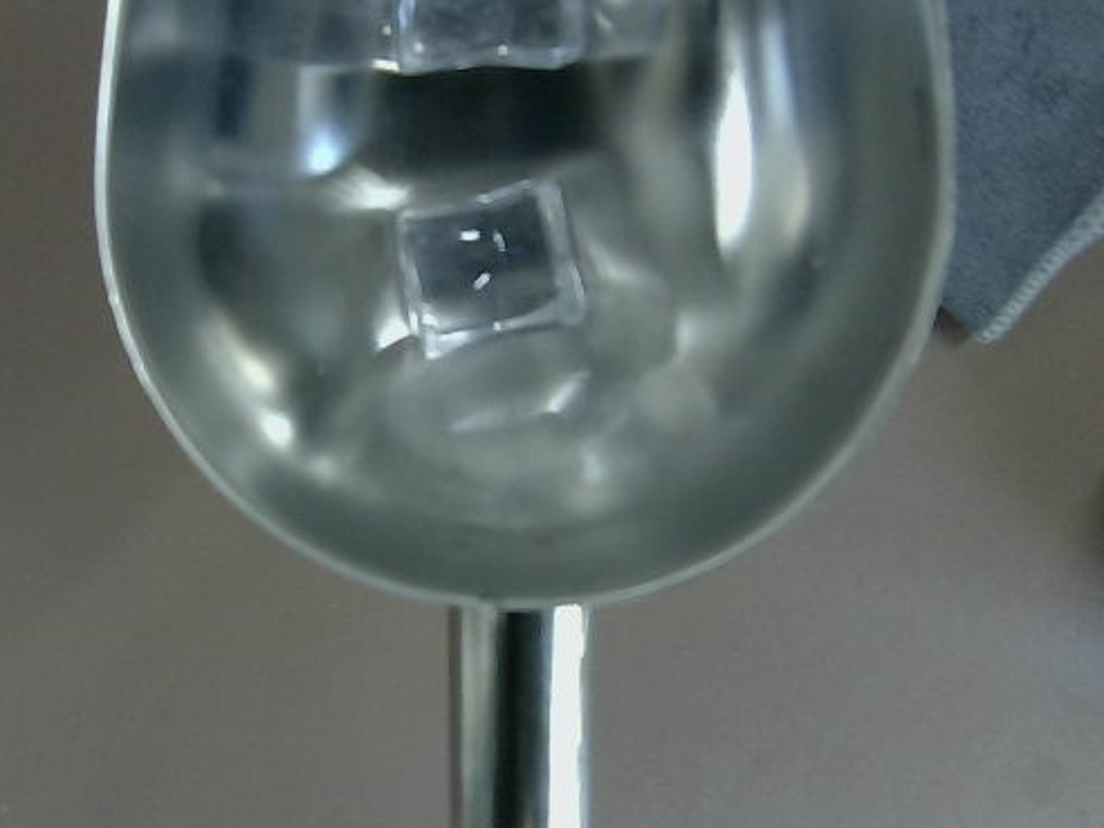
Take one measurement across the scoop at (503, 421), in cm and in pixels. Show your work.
Actual size ≈ 10.5 cm
Opposite edges: (167, 421), (878, 421)
Size in pixels = 878 - 167 = 711 px
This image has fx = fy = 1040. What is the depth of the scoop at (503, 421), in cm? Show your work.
Depth = focal length * actual size / size in pixels = 1040 * 10.5 / 711 = 15.4 cm
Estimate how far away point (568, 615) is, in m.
0.116
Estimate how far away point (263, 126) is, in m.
0.147
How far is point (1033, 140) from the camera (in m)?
0.298
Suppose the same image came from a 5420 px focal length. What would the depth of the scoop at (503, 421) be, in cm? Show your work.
Depth = focal length * actual size / size in pixels = 5420 * 10.5 / 711 = 80.0 cm
